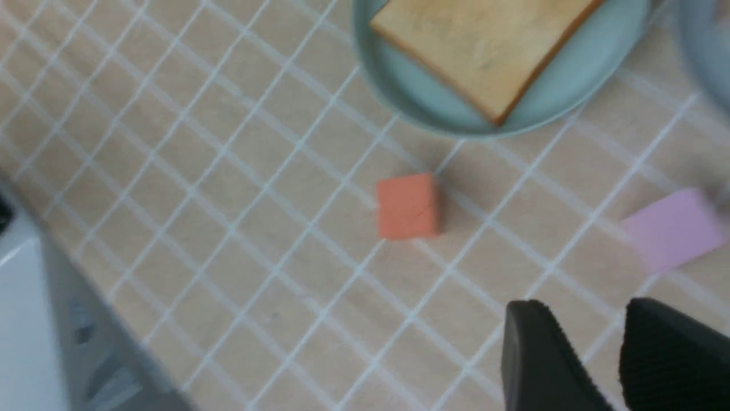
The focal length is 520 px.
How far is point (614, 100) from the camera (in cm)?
32.4
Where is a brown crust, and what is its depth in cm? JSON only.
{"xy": [498, 119], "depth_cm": 32.6}
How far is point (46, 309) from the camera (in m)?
0.442
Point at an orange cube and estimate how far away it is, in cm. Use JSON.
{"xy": [409, 218], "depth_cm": 31.7}
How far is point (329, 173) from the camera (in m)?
0.371
